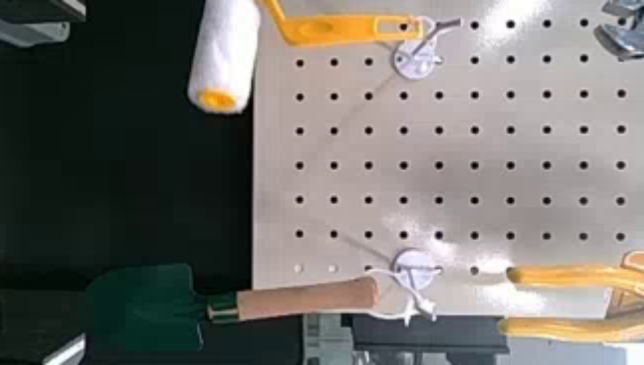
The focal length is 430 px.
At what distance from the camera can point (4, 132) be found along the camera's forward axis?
0.389 metres

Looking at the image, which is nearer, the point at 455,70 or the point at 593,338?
the point at 593,338

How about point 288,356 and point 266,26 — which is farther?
point 288,356

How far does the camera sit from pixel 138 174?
391 mm

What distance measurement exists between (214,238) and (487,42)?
0.289 m

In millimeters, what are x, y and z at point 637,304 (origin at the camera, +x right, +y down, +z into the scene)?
(192, 74, 275)

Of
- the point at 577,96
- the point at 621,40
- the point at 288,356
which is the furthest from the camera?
the point at 288,356

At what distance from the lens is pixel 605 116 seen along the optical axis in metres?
0.360

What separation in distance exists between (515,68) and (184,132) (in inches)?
11.44

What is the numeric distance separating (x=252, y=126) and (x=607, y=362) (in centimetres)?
166.3

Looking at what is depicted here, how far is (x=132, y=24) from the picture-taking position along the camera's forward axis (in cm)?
39.2

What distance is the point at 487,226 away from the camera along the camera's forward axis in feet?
1.185

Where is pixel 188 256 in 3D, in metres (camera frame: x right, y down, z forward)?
(-0.123, 0.068, 0.390)

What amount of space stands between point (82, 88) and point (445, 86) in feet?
1.079

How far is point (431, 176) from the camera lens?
0.362m

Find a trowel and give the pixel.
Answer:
(230, 310)

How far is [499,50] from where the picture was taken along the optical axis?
361mm

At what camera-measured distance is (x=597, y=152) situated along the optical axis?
0.360 meters
